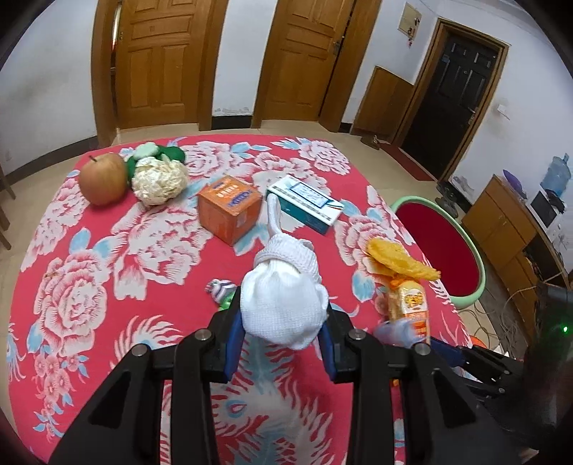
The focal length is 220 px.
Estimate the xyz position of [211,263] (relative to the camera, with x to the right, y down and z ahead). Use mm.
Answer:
(-68, 26, 199)

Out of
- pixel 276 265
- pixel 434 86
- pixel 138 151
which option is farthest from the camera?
pixel 434 86

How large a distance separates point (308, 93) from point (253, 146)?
6.854 feet

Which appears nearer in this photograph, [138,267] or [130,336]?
[130,336]

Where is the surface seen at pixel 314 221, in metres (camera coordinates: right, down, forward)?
(0.035, -0.017, 0.252)

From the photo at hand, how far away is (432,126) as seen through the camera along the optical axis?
77.70 inches

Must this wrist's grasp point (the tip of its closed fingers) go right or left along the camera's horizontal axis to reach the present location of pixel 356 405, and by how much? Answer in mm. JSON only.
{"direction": "right", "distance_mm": 20}

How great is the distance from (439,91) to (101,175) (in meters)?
3.084

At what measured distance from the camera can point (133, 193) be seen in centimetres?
23.9

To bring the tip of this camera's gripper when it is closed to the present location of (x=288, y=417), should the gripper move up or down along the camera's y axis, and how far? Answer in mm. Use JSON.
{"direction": "down", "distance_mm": 99}

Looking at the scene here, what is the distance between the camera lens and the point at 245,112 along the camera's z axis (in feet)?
5.371

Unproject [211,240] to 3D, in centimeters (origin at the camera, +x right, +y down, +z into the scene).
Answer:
(-7.4, 0.4, 21.8)

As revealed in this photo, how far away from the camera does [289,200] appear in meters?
0.255

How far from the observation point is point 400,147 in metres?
2.505

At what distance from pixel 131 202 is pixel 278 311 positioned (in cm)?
24.9

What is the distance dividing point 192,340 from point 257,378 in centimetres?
9.9

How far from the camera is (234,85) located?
4.593 feet

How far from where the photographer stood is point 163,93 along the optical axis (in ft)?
4.492

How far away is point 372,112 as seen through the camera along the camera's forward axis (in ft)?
6.822

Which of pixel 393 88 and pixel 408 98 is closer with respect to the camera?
pixel 393 88

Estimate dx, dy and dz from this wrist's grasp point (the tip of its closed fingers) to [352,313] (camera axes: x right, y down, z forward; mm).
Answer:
(65, 39, 62)

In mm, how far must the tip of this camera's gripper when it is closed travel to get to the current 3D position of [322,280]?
91

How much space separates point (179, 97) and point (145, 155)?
1.767m

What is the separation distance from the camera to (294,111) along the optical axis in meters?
2.058

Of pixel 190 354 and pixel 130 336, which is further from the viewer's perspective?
pixel 130 336

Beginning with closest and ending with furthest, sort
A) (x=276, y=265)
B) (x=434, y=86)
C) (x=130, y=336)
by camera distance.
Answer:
(x=276, y=265), (x=130, y=336), (x=434, y=86)

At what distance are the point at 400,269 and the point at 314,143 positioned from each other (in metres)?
0.337
